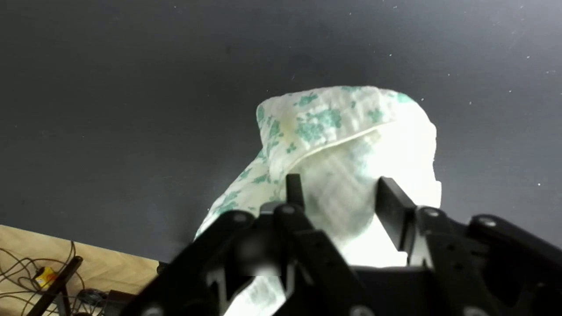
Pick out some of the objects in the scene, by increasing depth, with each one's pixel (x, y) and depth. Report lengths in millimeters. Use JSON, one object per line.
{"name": "white floral cloth", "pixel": [340, 141], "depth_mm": 162}
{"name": "yellow black tape measure", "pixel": [44, 276], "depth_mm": 1710}

